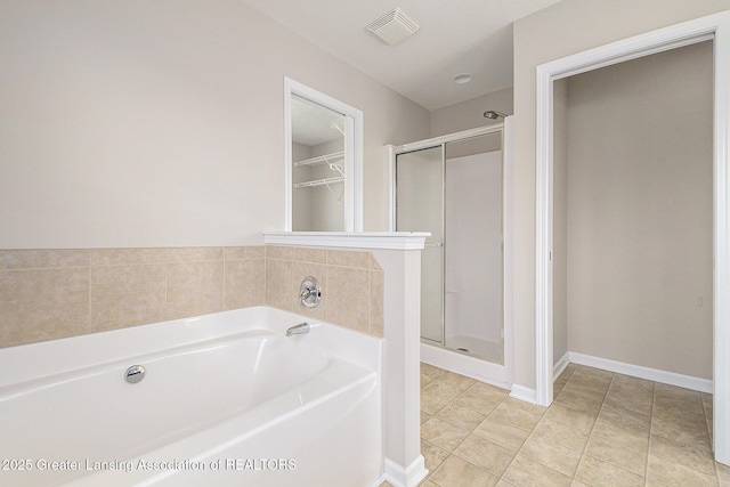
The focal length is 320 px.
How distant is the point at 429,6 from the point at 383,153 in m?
1.25

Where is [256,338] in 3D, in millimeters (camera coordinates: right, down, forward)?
(-623, 541, 1830)

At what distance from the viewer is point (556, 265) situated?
2.43m

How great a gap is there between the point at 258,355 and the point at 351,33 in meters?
2.24

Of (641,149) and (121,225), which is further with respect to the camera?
(641,149)

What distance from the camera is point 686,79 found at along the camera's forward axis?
2.27 m

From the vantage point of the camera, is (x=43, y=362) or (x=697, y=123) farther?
(x=697, y=123)

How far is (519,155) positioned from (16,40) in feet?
8.42

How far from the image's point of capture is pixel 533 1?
196cm

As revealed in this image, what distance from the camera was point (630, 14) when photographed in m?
1.73

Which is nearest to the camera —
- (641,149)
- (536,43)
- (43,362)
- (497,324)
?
(43,362)

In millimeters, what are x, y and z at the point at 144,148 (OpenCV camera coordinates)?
(-1096, -470, 1589)

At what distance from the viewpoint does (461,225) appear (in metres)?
3.40

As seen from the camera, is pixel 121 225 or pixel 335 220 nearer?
pixel 121 225

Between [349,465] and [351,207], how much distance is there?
2.02 metres

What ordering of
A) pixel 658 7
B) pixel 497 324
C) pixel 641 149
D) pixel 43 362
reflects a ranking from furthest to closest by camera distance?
1. pixel 497 324
2. pixel 641 149
3. pixel 658 7
4. pixel 43 362

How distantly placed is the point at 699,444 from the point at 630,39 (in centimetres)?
213

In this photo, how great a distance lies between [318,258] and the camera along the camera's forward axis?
171 centimetres

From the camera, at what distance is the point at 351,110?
108 inches

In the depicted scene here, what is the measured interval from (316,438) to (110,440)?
3.06ft

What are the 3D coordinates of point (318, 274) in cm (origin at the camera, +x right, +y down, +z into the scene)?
(-25, 16, 171)

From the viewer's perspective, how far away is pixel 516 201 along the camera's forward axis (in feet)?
7.06

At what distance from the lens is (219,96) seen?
6.13 feet
